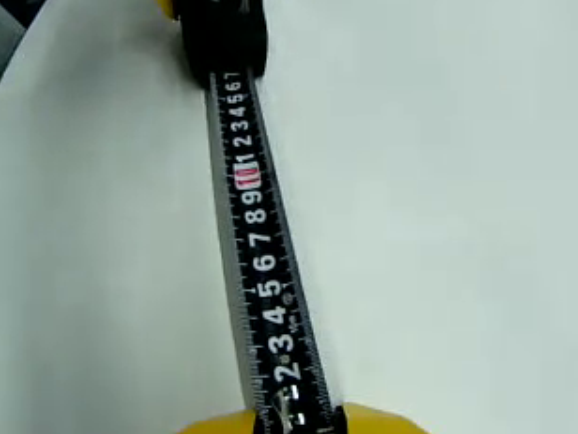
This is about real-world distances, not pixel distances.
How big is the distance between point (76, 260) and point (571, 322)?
0.721ft

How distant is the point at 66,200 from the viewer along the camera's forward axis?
6.96 inches

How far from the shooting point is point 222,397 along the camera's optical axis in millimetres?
129

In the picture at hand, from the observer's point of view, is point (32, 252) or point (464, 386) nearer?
point (464, 386)

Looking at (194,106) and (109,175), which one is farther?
(194,106)

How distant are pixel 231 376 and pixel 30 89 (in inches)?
9.50

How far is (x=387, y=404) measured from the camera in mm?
126

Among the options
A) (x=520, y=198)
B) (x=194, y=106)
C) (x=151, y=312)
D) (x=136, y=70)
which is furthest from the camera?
(x=136, y=70)

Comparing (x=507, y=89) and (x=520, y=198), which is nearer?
(x=520, y=198)

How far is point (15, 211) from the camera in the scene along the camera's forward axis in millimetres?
175

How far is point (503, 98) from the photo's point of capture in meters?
0.204

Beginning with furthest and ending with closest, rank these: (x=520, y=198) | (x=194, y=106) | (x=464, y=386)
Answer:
(x=194, y=106), (x=520, y=198), (x=464, y=386)

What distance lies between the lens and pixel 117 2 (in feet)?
0.935

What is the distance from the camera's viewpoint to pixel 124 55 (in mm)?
237

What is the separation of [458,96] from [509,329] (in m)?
0.132

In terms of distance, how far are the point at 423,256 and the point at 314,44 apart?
150mm

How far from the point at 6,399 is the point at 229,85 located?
18.5 centimetres

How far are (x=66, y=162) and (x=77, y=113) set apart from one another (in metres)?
0.039

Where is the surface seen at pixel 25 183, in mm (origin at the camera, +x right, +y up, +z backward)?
(-146, 19, -185)

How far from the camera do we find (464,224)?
0.530ft

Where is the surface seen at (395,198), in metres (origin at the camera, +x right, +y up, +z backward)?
(0.046, 0.008, -0.170)

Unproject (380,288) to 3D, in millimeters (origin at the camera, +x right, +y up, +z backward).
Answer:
(35, -27, -148)

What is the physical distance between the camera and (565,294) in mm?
141
